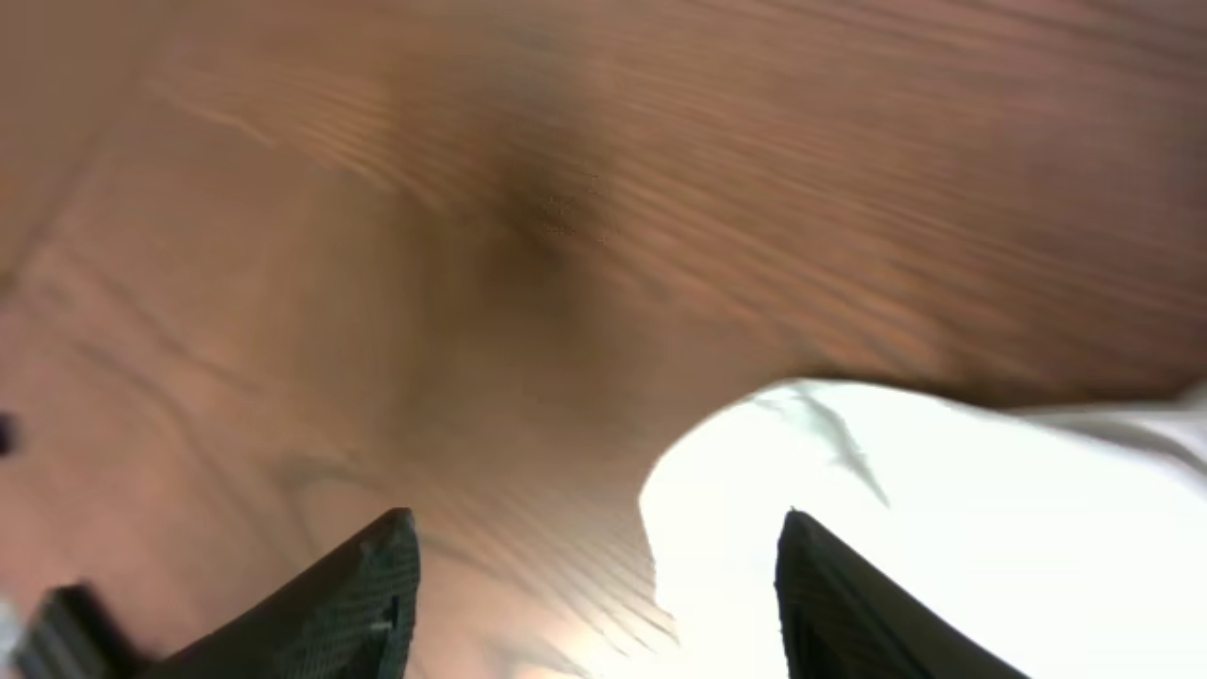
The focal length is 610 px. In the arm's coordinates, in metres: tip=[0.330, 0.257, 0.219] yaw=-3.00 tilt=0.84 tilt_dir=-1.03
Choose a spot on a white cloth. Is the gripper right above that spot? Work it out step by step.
White cloth: pixel (1028, 521)
Where the gripper would land: (790, 552)
Gap right in the picture ≈ 0.098 m
Gap up in the picture ≈ 0.012 m
Picture right, in the arm's axes = (cos(yaw), sin(yaw)) = (cos(-3.00), sin(-3.00)) = (-0.990, -0.141)
Picture up, in the arm's axes = (-sin(yaw), cos(yaw)) = (0.141, -0.990)
Move = gap right × picture right + gap up × picture up = 0.098 × (-0.990, -0.141) + 0.012 × (0.141, -0.990) = (-0.095, -0.026) m
Target = tip + move = (0.330, 0.257) + (-0.095, -0.026) = (0.235, 0.231) m
Distance to move = √((-0.095)² + (-0.026)²) = 0.098 m
Lined up (within 0.02 m)? 0.098 ≥ 0.02, so no
